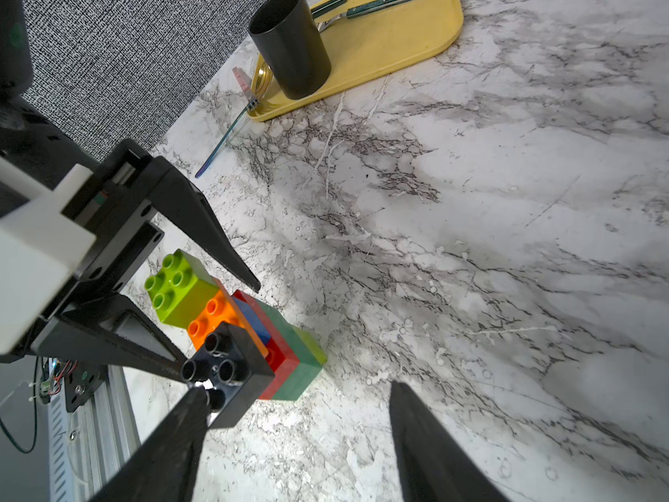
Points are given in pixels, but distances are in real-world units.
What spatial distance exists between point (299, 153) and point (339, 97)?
9.2 centimetres

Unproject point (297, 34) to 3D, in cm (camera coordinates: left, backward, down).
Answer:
(4.8, -34.9, -25.3)

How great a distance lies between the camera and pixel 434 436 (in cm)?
7.8

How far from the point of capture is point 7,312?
0.212 feet

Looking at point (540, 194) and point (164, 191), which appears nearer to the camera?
point (164, 191)

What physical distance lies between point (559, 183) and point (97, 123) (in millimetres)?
751

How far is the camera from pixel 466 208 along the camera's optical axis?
0.882ft

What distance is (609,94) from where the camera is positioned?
0.864 ft

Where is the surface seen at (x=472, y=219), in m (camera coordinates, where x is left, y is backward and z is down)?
(-0.115, -0.264, -0.026)

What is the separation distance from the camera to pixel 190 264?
0.161m

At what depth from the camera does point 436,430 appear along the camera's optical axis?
80mm

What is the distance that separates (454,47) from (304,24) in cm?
18.1

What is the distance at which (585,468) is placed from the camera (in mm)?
187

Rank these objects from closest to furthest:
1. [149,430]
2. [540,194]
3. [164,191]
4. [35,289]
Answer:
1. [35,289]
2. [164,191]
3. [540,194]
4. [149,430]

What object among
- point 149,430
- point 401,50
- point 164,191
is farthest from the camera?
point 401,50

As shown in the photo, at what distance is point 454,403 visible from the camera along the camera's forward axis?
21.9 cm

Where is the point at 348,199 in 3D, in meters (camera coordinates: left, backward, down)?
(-0.013, -0.320, -0.054)

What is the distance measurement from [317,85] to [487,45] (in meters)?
0.204

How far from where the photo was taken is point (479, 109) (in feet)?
0.992

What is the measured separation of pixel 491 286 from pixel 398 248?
7.7cm

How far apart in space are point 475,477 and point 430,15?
45.6cm

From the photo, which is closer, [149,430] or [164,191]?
[164,191]

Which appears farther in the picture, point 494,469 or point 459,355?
point 459,355
